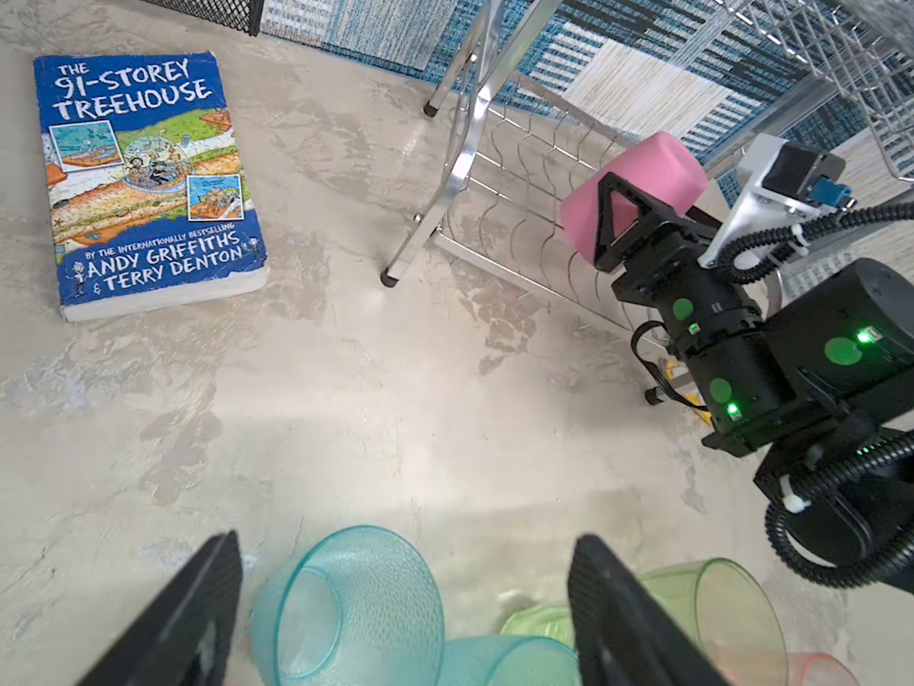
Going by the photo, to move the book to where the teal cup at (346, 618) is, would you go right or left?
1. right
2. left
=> 1. right
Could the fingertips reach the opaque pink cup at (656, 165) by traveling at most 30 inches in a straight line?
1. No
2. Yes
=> 2. Yes
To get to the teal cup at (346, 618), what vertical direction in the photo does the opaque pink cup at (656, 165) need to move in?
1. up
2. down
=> 2. down
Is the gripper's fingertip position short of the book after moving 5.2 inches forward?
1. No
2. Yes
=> 2. Yes
